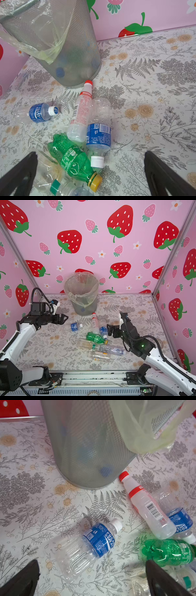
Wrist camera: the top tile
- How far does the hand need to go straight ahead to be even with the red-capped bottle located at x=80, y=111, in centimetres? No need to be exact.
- approximately 20 cm
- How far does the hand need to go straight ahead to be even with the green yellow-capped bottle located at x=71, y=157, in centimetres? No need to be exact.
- approximately 11 cm
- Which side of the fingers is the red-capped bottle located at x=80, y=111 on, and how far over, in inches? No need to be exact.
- left: 1 in
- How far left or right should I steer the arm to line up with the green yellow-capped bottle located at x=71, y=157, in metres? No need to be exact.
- left: 0.04 m
